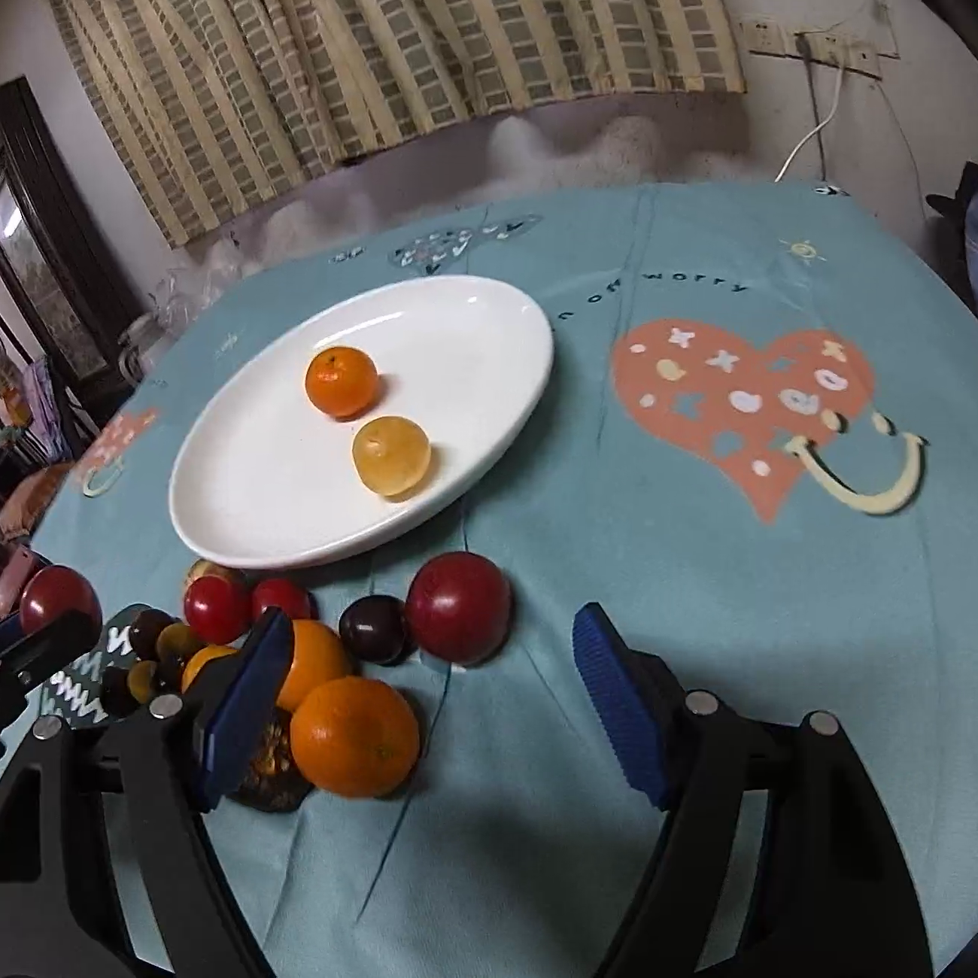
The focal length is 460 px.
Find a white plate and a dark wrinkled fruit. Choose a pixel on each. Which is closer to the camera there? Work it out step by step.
White plate: pixel (268, 490), depth ≈ 26.9 cm
Dark wrinkled fruit: pixel (373, 630), depth ≈ 16.3 cm
Depths: 16.3 < 26.9
Closer: dark wrinkled fruit
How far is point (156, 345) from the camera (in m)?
0.883
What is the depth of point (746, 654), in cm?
12.2
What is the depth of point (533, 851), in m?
0.110
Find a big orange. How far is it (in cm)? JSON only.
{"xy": [319, 657], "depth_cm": 15.7}
